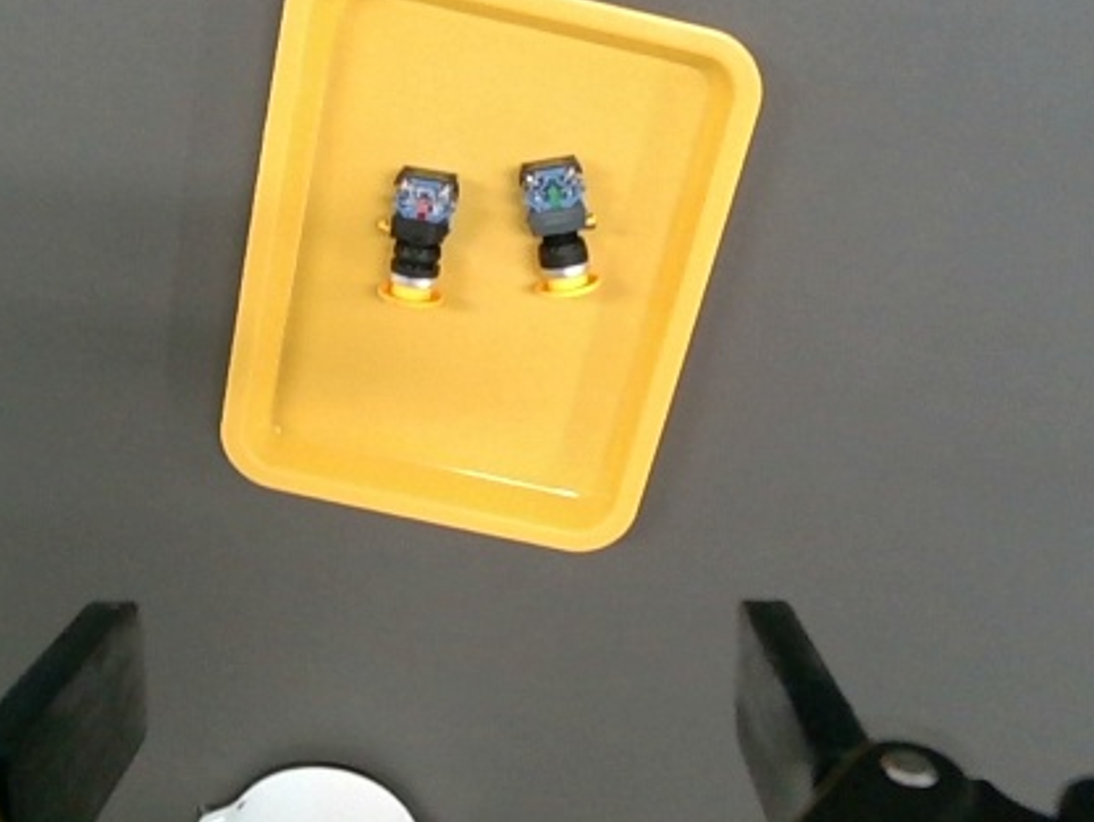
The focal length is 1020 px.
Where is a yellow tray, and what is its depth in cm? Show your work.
Pixel: (499, 413)
Edges: (255, 203), (700, 306)
Size in the image = √((700 - 255)² + (306 - 203)²) = 457 px
Actual size ≈ 26.6 cm
Distance from the camera = focal length · actual size / size in the image = 1020 · 26.6 / 457 = 59.4 cm
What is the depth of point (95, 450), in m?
0.67
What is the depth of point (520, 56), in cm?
57.9
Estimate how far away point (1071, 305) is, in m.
0.61
